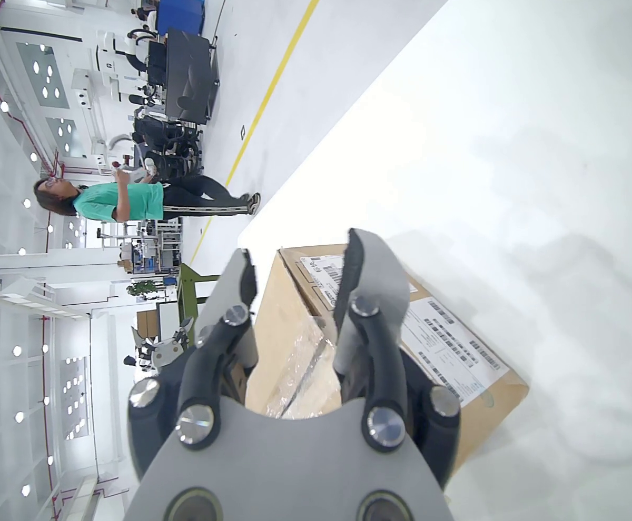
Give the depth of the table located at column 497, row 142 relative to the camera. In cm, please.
Roughly 23.6 cm.
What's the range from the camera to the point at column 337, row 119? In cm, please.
Roughly 129.9 cm.
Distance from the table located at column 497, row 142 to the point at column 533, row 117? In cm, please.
Roughly 3.3 cm.
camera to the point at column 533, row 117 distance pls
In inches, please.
Roughly 8.3 in.
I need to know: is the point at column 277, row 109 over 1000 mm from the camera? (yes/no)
Yes.
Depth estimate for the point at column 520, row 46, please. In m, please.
Roughly 0.205 m.
